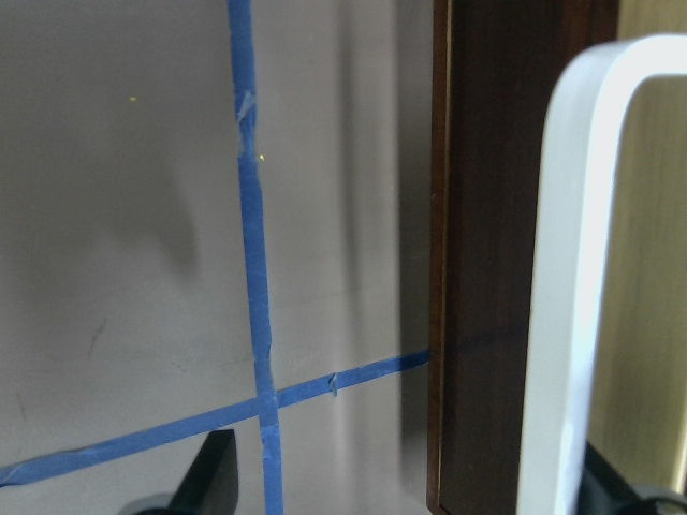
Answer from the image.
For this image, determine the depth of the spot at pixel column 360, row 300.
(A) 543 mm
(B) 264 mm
(B) 264 mm
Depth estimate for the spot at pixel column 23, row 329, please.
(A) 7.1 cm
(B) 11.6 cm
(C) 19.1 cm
(C) 19.1 cm
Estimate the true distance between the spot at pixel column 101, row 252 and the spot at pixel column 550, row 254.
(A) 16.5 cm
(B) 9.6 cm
(A) 16.5 cm
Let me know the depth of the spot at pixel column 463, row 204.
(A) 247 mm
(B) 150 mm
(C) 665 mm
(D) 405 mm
(A) 247 mm
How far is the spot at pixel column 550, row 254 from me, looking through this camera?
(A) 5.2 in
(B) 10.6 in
(A) 5.2 in
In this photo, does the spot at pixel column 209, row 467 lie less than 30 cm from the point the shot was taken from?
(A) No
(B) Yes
(B) Yes
